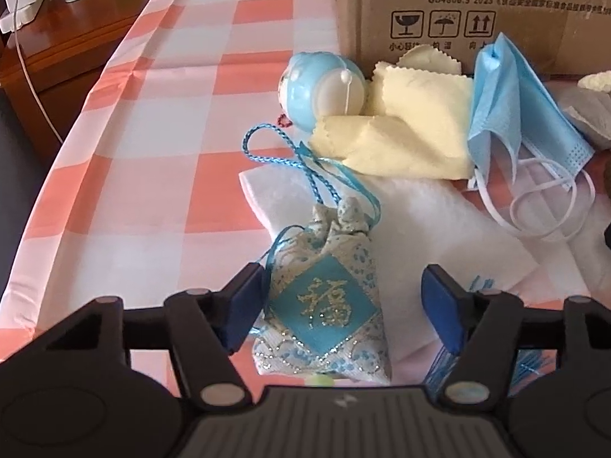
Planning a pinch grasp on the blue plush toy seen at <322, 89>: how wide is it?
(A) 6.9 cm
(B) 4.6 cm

(B)

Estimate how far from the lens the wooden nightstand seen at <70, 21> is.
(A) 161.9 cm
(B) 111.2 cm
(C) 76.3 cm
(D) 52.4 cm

(D)

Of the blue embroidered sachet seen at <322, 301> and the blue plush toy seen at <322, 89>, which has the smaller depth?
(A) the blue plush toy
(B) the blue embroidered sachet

(B)

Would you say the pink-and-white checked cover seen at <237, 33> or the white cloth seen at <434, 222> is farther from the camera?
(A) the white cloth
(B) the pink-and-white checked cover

(B)

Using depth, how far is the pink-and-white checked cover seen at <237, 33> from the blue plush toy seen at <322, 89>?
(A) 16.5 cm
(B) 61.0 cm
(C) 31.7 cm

(A)

